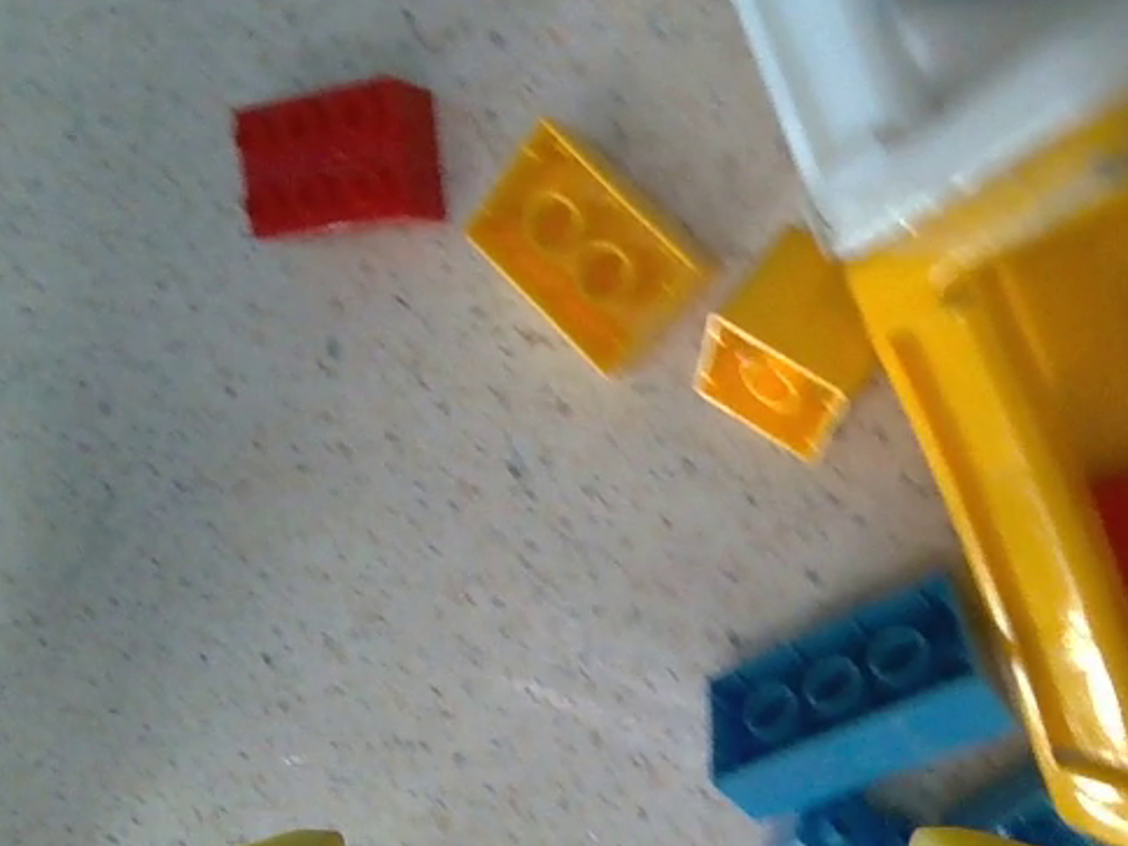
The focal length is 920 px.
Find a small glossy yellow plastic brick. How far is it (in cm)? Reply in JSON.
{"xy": [565, 224], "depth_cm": 20.0}
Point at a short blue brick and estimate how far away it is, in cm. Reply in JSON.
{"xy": [875, 695], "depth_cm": 19.4}
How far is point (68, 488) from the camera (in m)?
0.310
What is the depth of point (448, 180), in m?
0.230
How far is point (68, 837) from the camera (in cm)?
35.8
